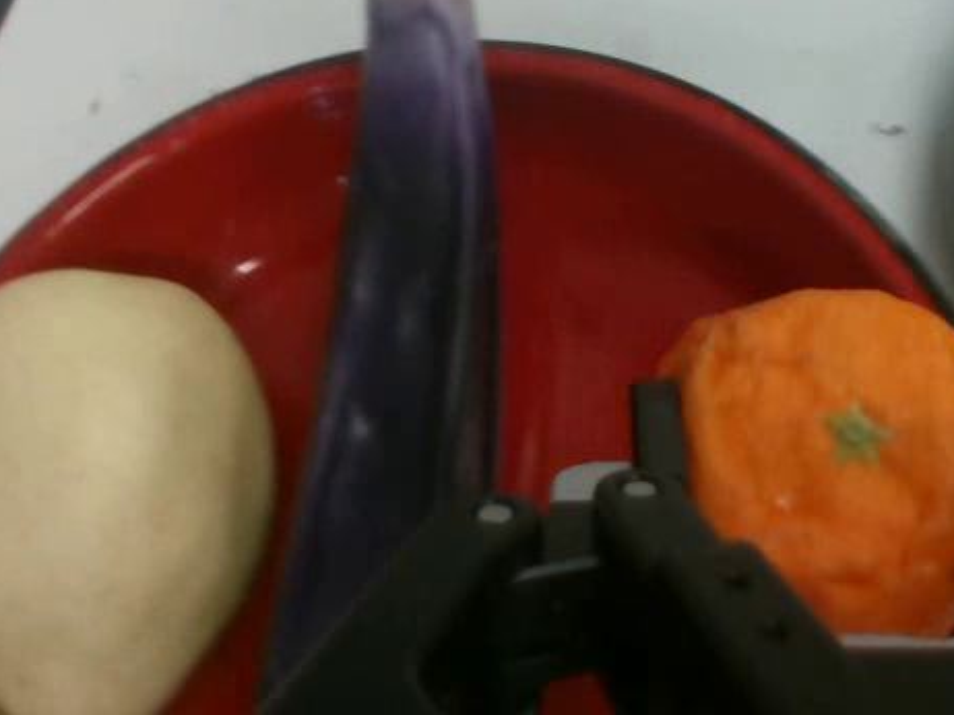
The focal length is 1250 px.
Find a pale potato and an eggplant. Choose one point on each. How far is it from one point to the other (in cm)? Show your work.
Pale potato: at (116, 486), depth ≈ 23.0 cm
Eggplant: at (411, 389), depth ≈ 24.1 cm
Offset in the image plane ≈ 5.4 cm
Depth offset = 24.1 - 23.0 = 1.1 cm
Straight-line distance = sqrt(offset in the image plane^2 + depth offset^2) = sqrt(5.4^2 + 1.1^2) = 5.5 cm
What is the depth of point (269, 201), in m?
0.302
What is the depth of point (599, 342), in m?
0.287
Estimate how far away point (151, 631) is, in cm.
23.1
